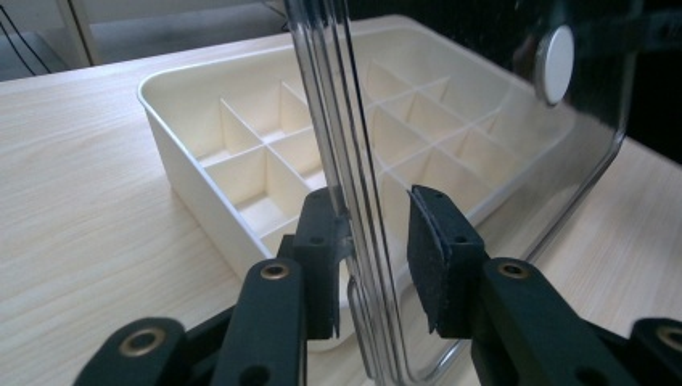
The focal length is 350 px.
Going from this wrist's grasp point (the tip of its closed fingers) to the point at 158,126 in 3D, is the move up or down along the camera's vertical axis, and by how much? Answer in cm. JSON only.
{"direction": "up", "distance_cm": 4.7}

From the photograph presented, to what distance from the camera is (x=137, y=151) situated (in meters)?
0.279

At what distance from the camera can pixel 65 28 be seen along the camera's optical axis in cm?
116.4

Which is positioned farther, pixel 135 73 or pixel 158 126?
pixel 135 73

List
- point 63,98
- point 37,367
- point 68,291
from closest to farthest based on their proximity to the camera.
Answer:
point 37,367 → point 68,291 → point 63,98

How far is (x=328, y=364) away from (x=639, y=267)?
0.934 feet

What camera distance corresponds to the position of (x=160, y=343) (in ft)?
0.182

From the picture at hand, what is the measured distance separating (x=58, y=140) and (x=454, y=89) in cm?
29.6

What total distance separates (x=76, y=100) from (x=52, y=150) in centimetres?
6.6

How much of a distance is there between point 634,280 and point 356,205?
324mm

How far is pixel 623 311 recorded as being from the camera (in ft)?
0.866

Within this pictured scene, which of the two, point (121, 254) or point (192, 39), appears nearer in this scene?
point (121, 254)

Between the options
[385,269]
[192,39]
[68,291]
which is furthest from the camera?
[192,39]

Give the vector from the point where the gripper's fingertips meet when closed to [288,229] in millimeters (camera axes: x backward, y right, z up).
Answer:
(-87, -40, -13)

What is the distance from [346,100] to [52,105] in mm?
339

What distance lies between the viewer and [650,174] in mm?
407

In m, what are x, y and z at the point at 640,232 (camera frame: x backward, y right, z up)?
(-0.332, 0.287, -0.037)

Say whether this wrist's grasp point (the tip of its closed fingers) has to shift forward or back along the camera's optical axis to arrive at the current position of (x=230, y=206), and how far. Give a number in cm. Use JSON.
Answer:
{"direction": "forward", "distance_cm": 5.1}

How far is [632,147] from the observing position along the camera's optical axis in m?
0.447

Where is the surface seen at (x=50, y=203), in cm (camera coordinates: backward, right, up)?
(-23.3, -19.6, -0.7)

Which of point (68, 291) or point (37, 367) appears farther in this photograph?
point (68, 291)

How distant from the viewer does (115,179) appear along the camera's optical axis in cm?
25.6

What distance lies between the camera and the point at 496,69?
174 millimetres

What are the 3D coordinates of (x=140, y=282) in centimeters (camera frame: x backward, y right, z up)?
(-20.9, -12.1, -5.4)

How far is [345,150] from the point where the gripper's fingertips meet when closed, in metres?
0.042

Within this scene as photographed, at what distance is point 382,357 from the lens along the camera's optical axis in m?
0.104

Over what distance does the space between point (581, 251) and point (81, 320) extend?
0.366m
